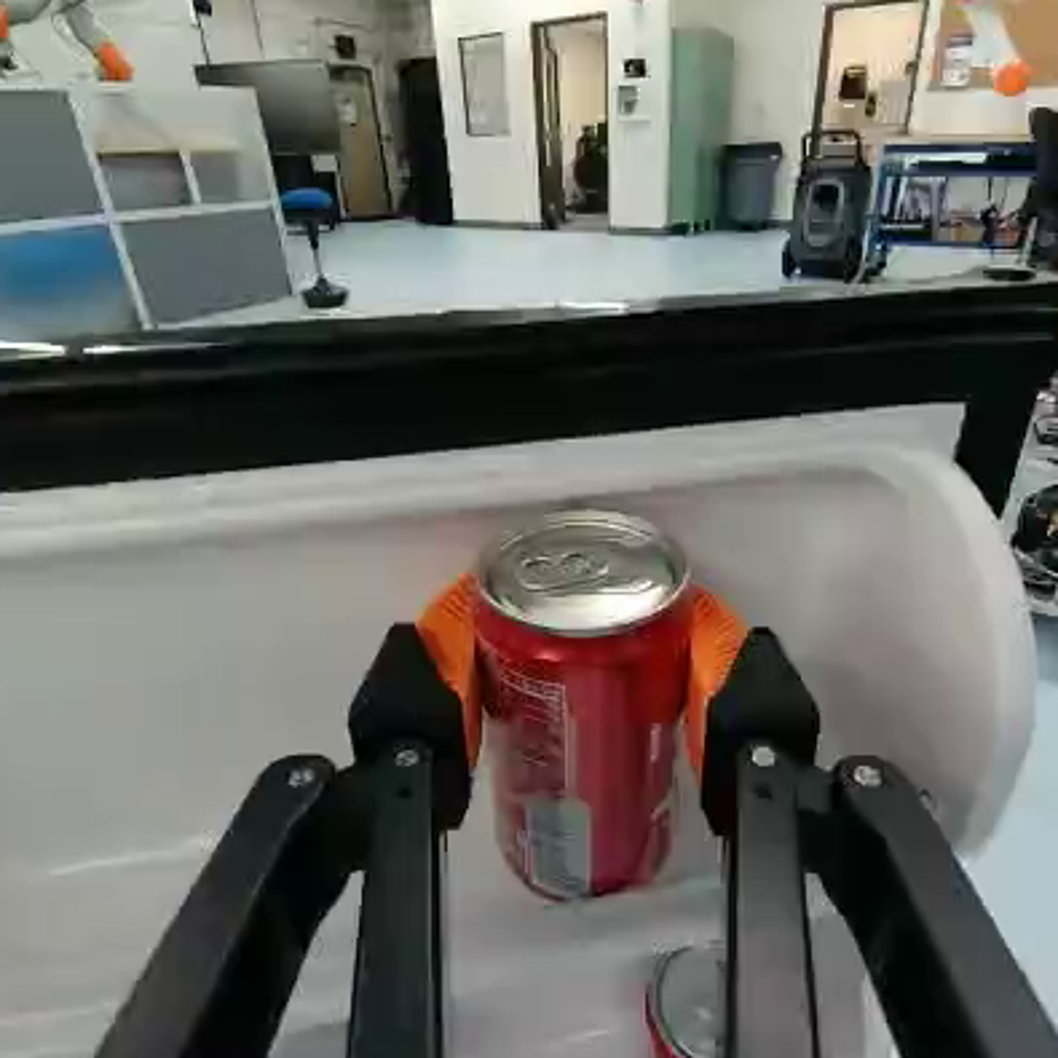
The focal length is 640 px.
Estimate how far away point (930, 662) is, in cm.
18.2
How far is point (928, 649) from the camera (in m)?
0.183
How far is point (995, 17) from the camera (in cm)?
375.7
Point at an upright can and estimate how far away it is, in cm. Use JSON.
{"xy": [585, 748], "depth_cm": 15.3}
